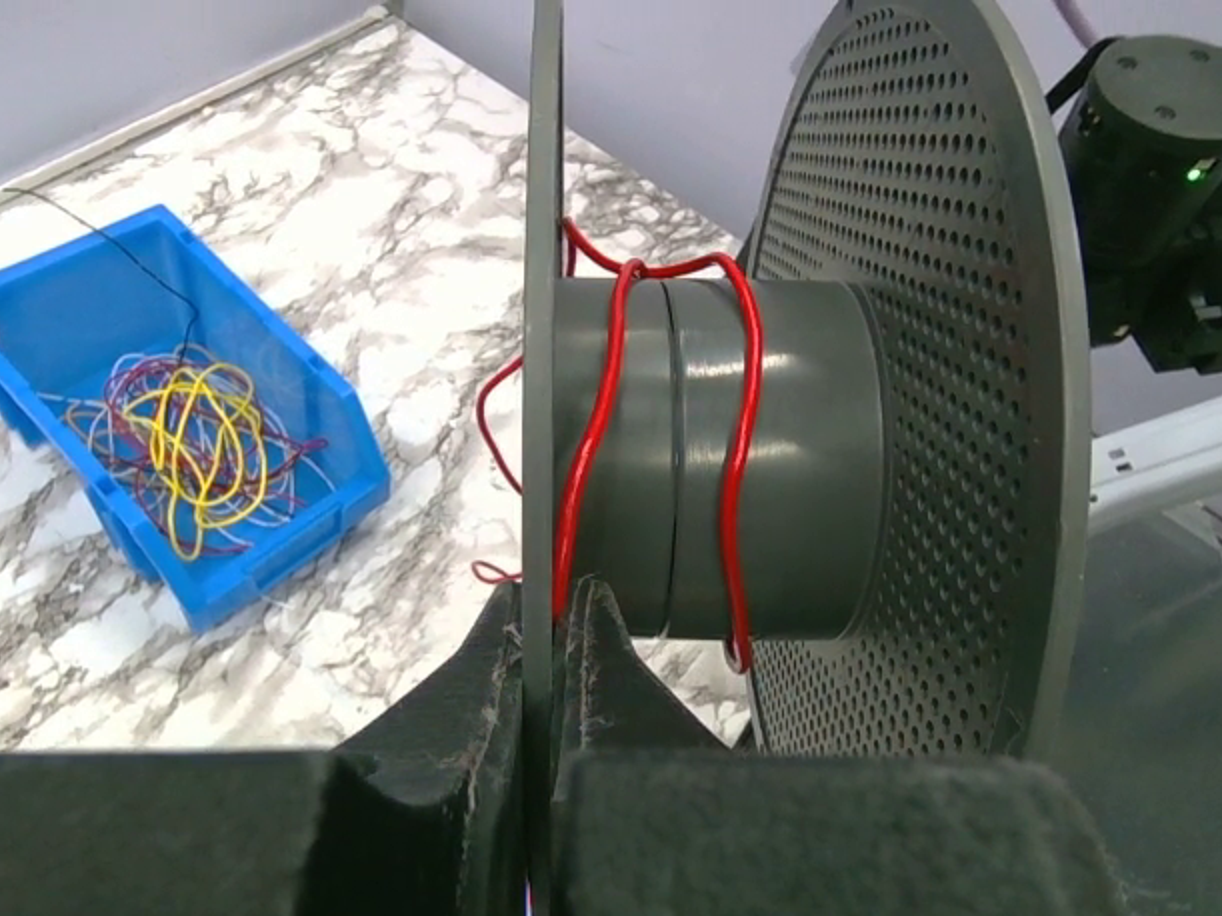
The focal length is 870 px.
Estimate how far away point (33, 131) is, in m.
0.706
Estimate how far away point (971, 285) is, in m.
0.125
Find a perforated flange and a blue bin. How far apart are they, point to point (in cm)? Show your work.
Perforated flange: at (919, 189), depth ~ 14.1 cm
Blue bin: at (71, 311), depth ~ 57.0 cm
Gap across the image ~ 40.9 cm
Depth gap = 57.0 - 14.1 = 42.9 cm
Total distance = sqrt(gap across the image**2 + depth gap**2) = sqrt(40.9**2 + 42.9**2) = 59.3 cm
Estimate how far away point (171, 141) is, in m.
0.772
